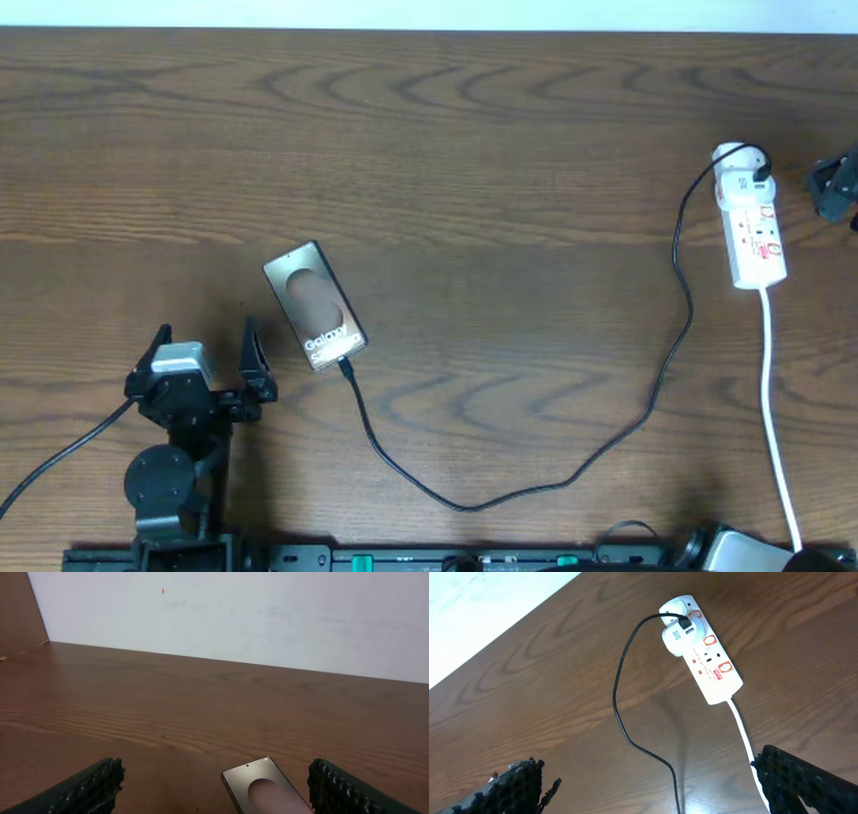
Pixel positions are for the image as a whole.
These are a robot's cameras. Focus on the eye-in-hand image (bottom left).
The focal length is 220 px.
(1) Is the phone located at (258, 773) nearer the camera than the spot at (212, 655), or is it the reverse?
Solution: The phone located at (258, 773)
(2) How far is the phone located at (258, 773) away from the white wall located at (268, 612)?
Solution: Roughly 16 inches
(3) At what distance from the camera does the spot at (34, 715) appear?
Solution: Roughly 14 inches
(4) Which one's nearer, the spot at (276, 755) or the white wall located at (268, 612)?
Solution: The spot at (276, 755)
